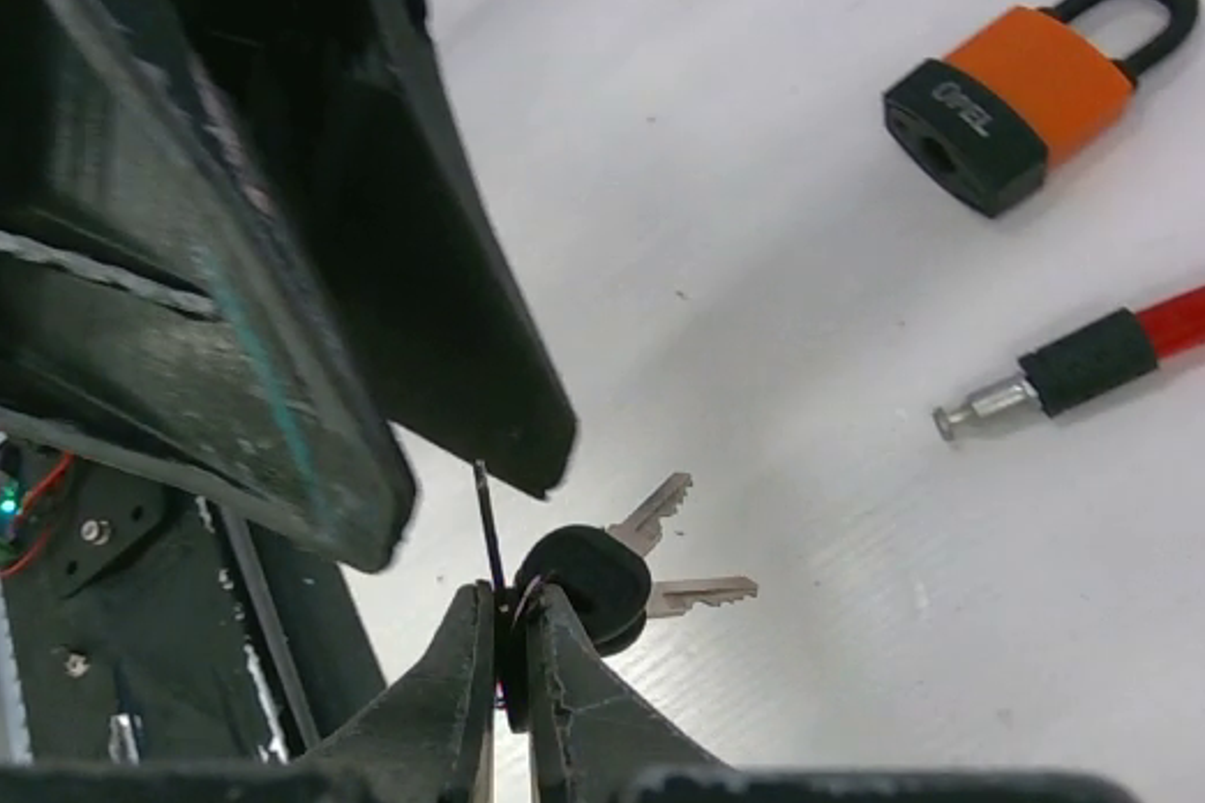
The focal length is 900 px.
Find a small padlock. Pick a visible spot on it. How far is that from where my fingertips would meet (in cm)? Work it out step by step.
Where the fingertips would meet: pixel (514, 601), depth ≈ 14.9 cm
Small padlock: pixel (996, 114), depth ≈ 22.5 cm
Forward = object depth − fingertip depth = 22.5 − 14.9 = 7.6 cm
Right of the fingertips ≈ 12.0 cm
Down from the fingertips ≈ -11.4 cm
Distance = √(forward² + right² + down²) = √(7.6² + 12.0² + (-11.4)²) = 18.2 cm
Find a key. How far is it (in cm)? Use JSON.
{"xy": [642, 531], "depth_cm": 17.3}
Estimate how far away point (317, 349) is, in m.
0.101
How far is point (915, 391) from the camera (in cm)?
24.0
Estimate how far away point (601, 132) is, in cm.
31.2
